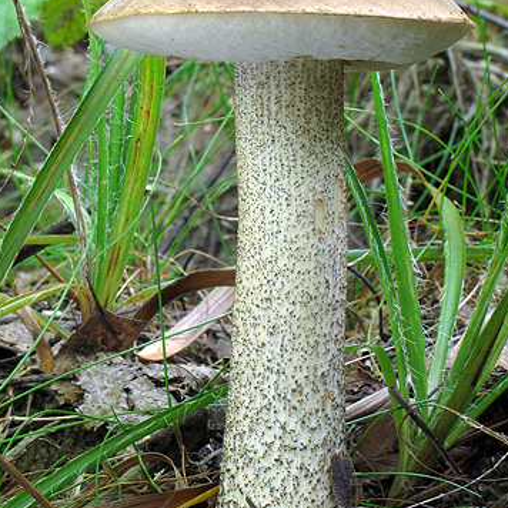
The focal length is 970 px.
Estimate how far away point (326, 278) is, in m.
0.228
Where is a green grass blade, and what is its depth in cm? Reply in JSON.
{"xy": [114, 114], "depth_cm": 27.6}
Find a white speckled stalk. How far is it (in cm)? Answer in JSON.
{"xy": [283, 328], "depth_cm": 22.6}
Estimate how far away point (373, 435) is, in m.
0.260
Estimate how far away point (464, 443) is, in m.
0.254
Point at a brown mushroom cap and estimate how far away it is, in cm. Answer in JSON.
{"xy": [283, 3], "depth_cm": 19.0}
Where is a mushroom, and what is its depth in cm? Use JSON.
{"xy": [286, 203], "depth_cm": 22.6}
